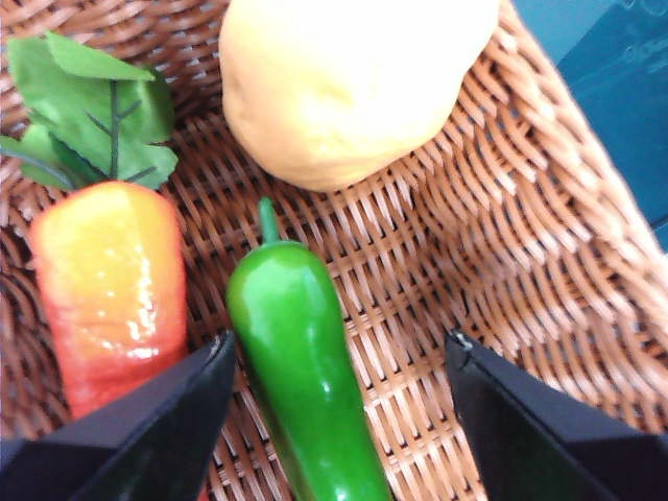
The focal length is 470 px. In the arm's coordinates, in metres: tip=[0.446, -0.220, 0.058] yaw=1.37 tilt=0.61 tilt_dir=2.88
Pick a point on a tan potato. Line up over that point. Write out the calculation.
Tan potato: pixel (350, 78)
Where the gripper would land: (341, 346)
Offset right in the image ≈ 0.001 m
Offset up in the image ≈ 0.059 m
Image right, in the arm's axes = (cos(yaw), sin(yaw)) = (cos(1.37), sin(1.37)) = (0.199, 0.980)
Image up, in the arm's axes = (-sin(yaw), cos(yaw)) = (-0.980, 0.199)
Move = offset right · image right + offset up · image up = 0.001 · (0.199, 0.980) + 0.059 · (-0.980, 0.199) = (-0.058, 0.013) m
Goal = tip + move = (0.446, -0.220) + (-0.058, 0.013) = (0.388, -0.207) m
Length of the move = √((-0.058)² + 0.013²) = 0.059 m
Already lined up (within 0.02 m)? 0.059 ≥ 0.02, so no
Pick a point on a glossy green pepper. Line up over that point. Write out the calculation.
Glossy green pepper: pixel (304, 365)
Where the gripper would land: (341, 346)
Offset right in the image ≈ -0.010 m
Offset up in the image ≈ -0.005 m
Image right, in the arm's axes = (cos(yaw), sin(yaw)) = (cos(1.37), sin(1.37)) = (0.199, 0.980)
Image up, in the arm's axes = (-sin(yaw), cos(yaw)) = (-0.980, 0.199)
Move = offset right · image right + offset up · image up = -0.010 · (0.199, 0.980) + (-0.005) · (-0.980, 0.199) = (0.003, -0.011) m
Goal = tip + move = (0.446, -0.220) + (0.003, -0.011) = (0.449, -0.231) m
Length of the move = √(0.003² + (-0.011)²) = 0.011 m
Already lined up (within 0.02 m)? 0.011 < 0.02, so yes
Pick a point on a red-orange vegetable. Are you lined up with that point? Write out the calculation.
Red-orange vegetable: pixel (110, 287)
Where the gripper would land: (341, 346)
Offset right in the image ≈ -0.060 m
Offset up in the image ≈ 0.015 m
Image right, in the arm's axes = (cos(yaw), sin(yaw)) = (cos(1.37), sin(1.37)) = (0.199, 0.980)
Image up, in the arm's axes = (-sin(yaw), cos(yaw)) = (-0.980, 0.199)
Move = offset right · image right + offset up · image up = -0.060 · (0.199, 0.980) + 0.015 · (-0.980, 0.199) = (-0.027, -0.056) m
Goal = tip + move = (0.446, -0.220) + (-0.027, -0.056) = (0.419, -0.276) m
Length of the move = √((-0.027)² + (-0.056)²) = 0.062 m
Lined up (within 0.02 m)? 0.062 ≥ 0.02, so no
